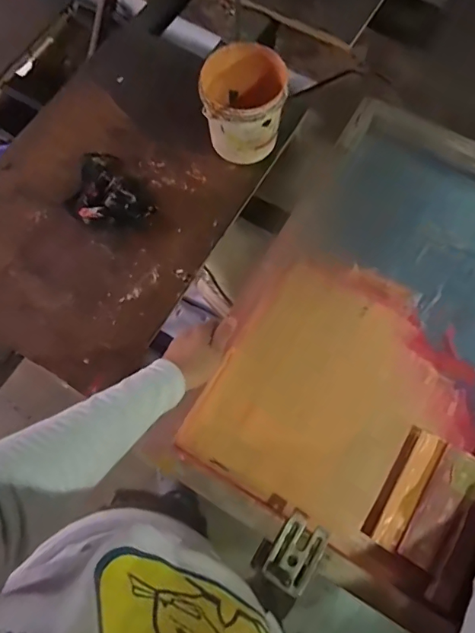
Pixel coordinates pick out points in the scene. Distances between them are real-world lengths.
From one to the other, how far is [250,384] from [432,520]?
0.918 ft

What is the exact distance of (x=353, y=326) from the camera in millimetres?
644

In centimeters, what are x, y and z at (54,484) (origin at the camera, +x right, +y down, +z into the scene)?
(-16.9, 15.5, 40.9)

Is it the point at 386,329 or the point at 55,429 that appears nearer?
the point at 55,429

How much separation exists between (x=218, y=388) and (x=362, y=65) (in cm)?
196.5

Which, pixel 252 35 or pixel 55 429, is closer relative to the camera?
pixel 55 429

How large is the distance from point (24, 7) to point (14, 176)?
0.600m

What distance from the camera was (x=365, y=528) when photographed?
0.554m

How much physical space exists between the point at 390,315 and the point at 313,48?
195.1 cm

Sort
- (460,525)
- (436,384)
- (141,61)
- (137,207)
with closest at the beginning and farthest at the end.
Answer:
(460,525) < (436,384) < (137,207) < (141,61)

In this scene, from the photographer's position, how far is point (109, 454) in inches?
18.43

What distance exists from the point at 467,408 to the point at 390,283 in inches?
8.07

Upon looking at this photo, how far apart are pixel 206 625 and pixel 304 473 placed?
25.8 centimetres

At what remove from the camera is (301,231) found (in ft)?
2.189

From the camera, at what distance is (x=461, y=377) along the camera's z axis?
62.2cm

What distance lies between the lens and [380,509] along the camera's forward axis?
56.1 centimetres

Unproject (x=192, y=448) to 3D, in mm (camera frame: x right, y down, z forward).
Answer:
(-61, 179, 600)

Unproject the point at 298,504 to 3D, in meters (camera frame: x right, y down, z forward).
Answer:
(0.079, 0.241, 0.570)

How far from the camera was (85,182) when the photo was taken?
0.716 m

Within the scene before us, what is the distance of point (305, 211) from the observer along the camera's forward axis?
0.668m

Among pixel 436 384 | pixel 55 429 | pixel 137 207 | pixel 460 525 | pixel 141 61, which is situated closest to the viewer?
pixel 55 429

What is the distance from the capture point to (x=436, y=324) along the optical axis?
65.0 cm

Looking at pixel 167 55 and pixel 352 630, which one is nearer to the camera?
pixel 167 55
